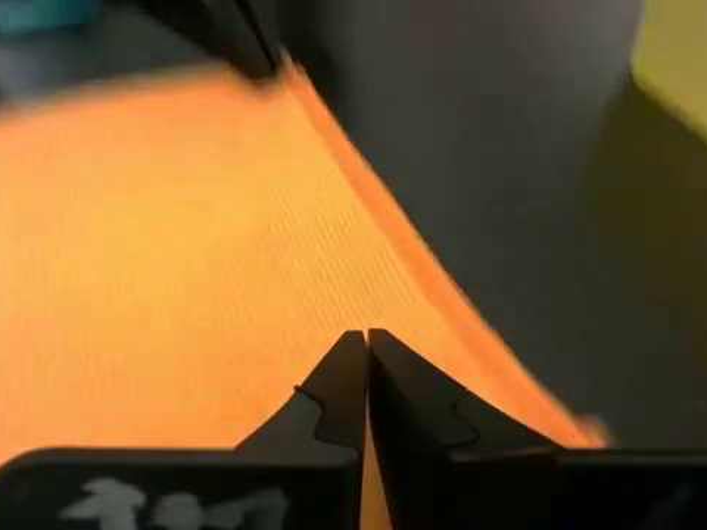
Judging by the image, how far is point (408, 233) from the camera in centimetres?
16.1

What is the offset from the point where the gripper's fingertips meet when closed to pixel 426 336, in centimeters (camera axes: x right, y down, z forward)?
(1.7, 0.1, 2.5)

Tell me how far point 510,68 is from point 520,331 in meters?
0.139

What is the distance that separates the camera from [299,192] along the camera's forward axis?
17.0 cm

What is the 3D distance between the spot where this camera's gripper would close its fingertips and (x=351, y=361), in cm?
2.3

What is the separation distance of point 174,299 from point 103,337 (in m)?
0.023

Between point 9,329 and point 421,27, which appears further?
point 421,27

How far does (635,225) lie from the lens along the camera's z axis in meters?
0.162

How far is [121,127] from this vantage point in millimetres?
197

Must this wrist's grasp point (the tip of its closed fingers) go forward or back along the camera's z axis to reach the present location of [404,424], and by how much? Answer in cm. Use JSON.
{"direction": "back", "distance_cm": 3.5}

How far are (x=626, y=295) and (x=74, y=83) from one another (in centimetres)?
25.8

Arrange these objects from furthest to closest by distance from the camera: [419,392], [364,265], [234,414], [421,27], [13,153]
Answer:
[421,27] > [13,153] > [364,265] > [234,414] > [419,392]

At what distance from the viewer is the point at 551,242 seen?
159 mm

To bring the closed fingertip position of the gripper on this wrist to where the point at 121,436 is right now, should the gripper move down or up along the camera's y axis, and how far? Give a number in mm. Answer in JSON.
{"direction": "down", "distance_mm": 26}

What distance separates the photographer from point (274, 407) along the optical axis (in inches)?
4.87

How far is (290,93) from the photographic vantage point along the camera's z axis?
209 mm

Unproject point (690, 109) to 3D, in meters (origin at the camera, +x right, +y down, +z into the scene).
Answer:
(0.125, -0.058, 0.187)

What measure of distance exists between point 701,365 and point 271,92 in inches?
7.13

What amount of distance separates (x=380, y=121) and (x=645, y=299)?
117mm

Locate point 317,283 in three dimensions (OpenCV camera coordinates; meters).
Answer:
(-0.011, 0.006, 0.147)

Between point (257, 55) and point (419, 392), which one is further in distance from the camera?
point (257, 55)

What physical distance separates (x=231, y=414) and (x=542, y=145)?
15.0cm

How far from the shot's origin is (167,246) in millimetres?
157

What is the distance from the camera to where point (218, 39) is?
0.190m

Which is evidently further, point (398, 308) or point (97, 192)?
point (97, 192)

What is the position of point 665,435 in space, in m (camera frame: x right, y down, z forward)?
(0.075, 0.041, 0.121)

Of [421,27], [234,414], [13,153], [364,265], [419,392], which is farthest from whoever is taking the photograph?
[421,27]
